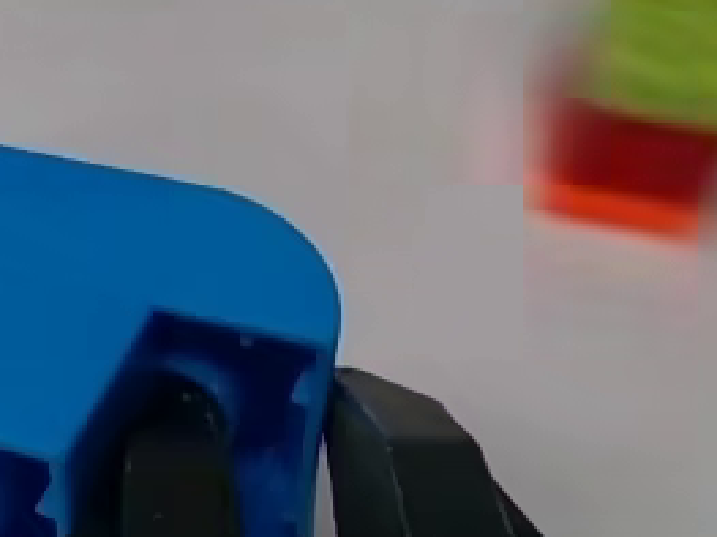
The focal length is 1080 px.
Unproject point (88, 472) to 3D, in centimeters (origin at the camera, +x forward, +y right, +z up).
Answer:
(8.0, -2.1, -1.6)

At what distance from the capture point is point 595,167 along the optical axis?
215 mm

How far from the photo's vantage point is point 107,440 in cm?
8.3

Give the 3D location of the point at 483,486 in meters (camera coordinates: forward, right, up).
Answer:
(0.077, 0.009, -0.015)

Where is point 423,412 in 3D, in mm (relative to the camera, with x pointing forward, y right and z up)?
(89, 5, -12)

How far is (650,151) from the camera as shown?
0.210m

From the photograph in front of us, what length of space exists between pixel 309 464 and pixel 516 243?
0.431ft

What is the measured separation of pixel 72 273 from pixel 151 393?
0.014 metres

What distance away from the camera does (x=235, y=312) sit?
9.4 centimetres

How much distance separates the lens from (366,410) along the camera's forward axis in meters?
0.088

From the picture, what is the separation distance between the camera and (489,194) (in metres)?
0.230

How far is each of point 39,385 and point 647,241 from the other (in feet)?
0.558

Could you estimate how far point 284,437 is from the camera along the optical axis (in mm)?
101

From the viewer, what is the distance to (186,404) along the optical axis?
9.0 cm

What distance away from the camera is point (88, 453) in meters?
0.079
